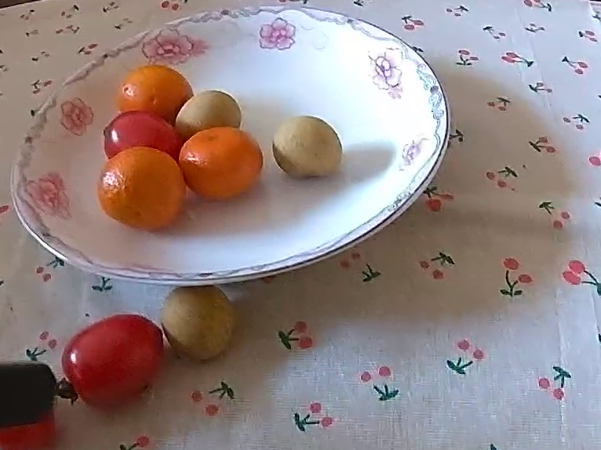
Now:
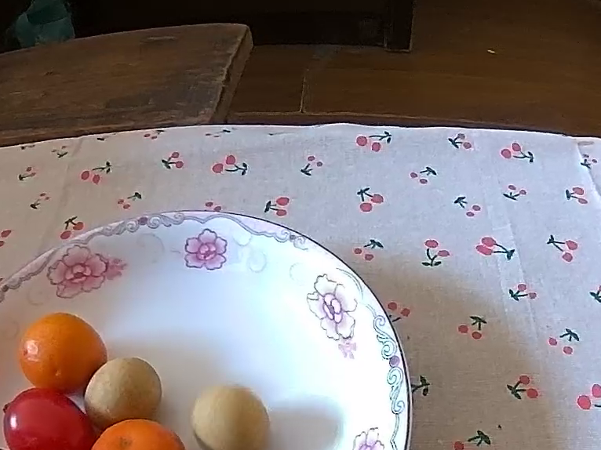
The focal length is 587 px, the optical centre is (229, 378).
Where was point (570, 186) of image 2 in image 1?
[583, 29]
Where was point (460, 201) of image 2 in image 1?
[488, 28]
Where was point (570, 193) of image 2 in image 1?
[582, 33]
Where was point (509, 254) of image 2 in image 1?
[529, 64]
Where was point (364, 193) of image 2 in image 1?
[407, 18]
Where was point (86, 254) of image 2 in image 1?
[175, 36]
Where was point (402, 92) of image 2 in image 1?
hidden
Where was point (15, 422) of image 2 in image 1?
[115, 135]
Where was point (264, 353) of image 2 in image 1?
[325, 103]
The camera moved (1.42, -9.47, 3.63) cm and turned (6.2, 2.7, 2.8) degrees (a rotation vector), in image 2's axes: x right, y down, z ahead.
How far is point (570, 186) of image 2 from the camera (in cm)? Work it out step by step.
In image 1: (583, 29)
Lens distortion: too large to triangulate
Estimated depth ≈ 26.7 cm
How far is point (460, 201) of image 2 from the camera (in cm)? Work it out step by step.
In image 1: (488, 28)
Lens distortion: too large to triangulate
Estimated depth ≈ 27.5 cm
